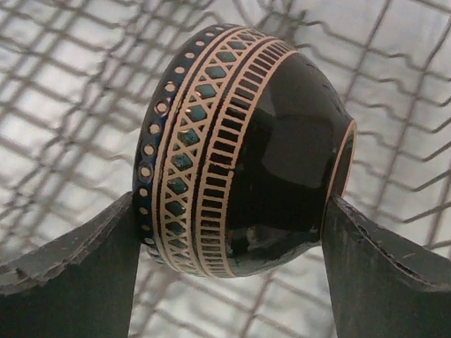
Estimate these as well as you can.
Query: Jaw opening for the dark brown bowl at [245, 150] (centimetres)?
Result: 6.8
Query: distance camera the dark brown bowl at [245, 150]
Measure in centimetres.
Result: 11.9
